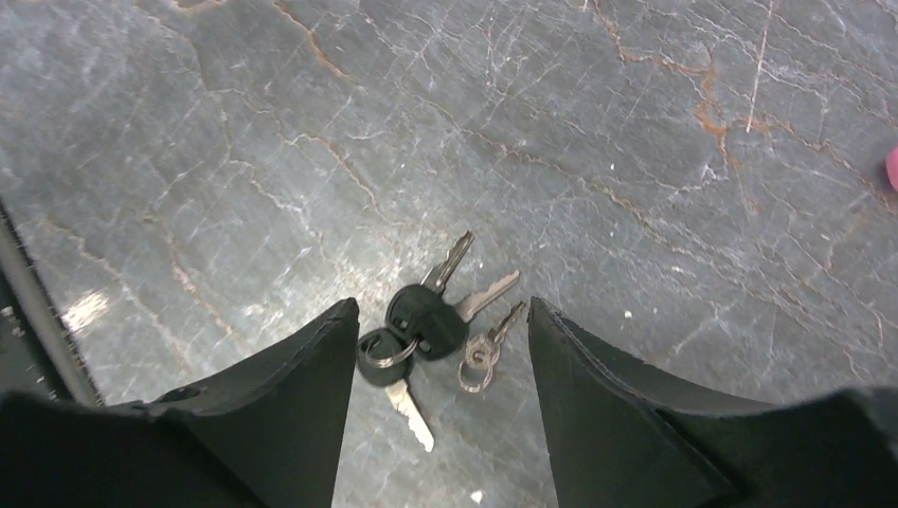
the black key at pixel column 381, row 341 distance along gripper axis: 1.3 cm
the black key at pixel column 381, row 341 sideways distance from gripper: 2.6 cm left
